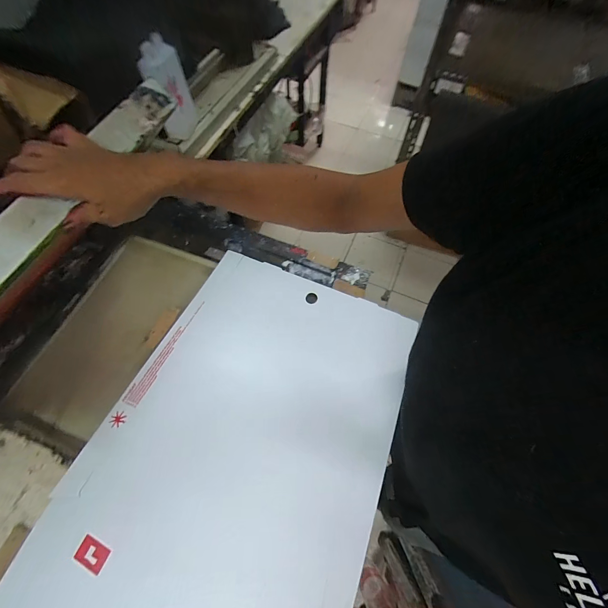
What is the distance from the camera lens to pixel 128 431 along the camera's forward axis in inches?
19.07

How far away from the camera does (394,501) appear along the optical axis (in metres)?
0.50

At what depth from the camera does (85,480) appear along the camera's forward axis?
0.45 meters

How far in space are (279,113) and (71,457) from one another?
132.5 centimetres

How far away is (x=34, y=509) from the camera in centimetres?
46.9

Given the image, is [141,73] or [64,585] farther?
[141,73]

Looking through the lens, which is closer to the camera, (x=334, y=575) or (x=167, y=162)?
(x=167, y=162)

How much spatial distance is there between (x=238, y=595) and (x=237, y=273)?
53.5 centimetres

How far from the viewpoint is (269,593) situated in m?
0.39

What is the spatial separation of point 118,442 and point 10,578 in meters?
0.21

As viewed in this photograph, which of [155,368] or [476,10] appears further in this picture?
[476,10]

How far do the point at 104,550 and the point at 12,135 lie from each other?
2.508 ft

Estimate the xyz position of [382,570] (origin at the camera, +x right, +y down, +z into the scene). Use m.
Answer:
(0.280, 0.947, 1.022)

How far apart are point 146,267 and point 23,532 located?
0.52 m

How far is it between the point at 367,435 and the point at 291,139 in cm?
149.0

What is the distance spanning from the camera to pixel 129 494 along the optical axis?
1.452ft

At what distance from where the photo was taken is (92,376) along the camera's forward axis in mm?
606

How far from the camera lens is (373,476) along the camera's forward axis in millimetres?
469

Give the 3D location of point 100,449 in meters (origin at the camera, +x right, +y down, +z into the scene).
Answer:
(-0.333, 0.239, 0.470)

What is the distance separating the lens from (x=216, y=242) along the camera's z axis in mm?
756

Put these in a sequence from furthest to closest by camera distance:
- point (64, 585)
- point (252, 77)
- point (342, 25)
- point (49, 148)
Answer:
1. point (342, 25)
2. point (252, 77)
3. point (64, 585)
4. point (49, 148)

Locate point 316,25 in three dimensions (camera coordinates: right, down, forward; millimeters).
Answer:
(57, -1230, 1271)

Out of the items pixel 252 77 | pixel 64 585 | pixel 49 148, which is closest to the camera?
pixel 49 148
